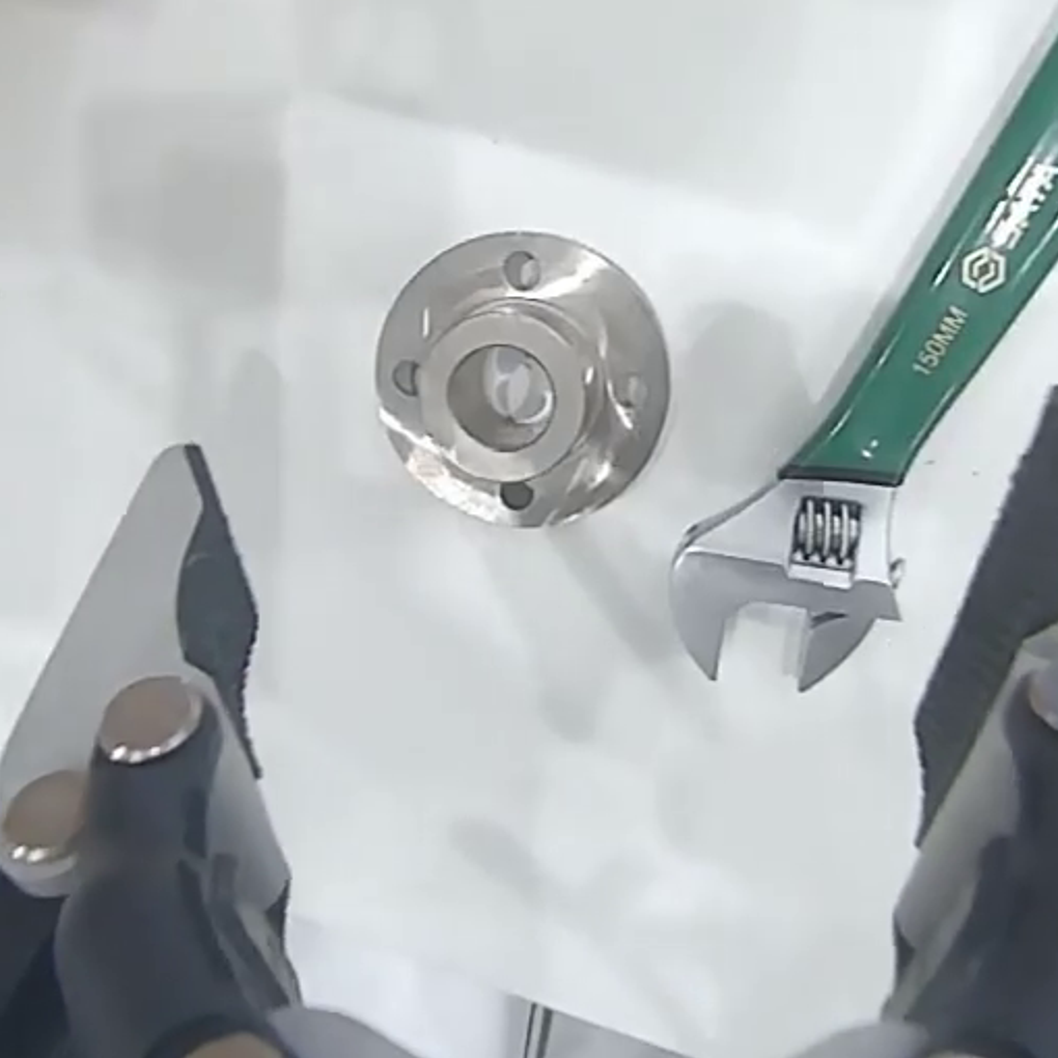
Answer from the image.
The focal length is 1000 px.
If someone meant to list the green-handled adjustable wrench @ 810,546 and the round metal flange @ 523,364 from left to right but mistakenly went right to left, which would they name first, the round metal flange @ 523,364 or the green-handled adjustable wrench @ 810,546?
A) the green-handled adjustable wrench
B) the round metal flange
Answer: A
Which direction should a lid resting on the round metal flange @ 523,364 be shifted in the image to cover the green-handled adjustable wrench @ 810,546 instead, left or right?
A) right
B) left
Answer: A
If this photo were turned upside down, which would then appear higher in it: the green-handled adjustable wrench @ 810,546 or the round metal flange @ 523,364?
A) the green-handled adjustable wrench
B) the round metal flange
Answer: A
